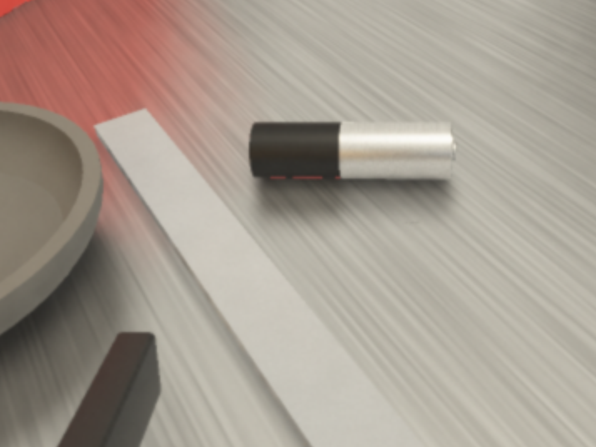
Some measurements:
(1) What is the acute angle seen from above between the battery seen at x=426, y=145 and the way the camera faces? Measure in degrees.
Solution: 79
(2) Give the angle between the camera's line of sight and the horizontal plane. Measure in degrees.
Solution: 41
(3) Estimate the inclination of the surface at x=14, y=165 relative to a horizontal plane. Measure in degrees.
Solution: 39
